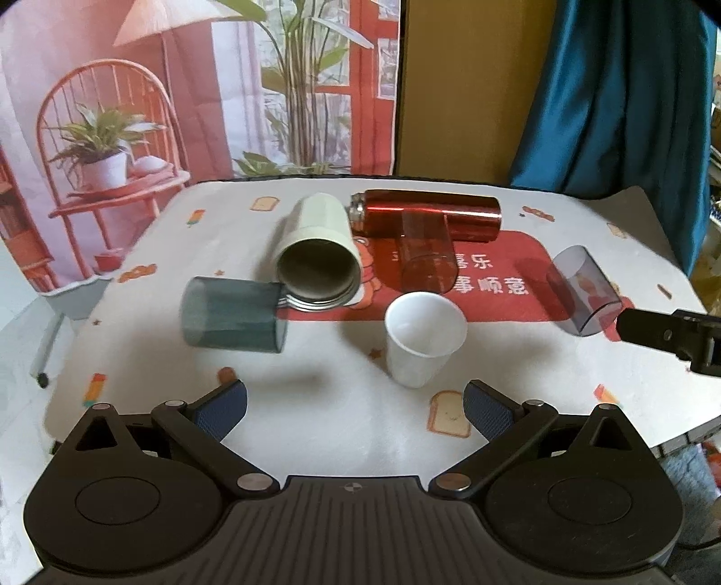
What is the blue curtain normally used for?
Blocking light or giving privacy.
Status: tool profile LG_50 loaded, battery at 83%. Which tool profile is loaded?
LG_50
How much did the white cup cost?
The photo can't tell me what the white cup cost.
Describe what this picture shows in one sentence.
A black gripper reaches over a pale table holding several cups and flasks, with a pink backdrop of plants and a chair and a blue curtain behind it.
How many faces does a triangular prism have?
A triangular prism has five faces.
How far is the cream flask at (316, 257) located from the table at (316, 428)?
0.207m
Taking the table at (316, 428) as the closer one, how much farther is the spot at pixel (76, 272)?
0.513m
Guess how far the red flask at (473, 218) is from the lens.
0.408m
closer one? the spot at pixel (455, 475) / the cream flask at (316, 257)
the spot at pixel (455, 475)
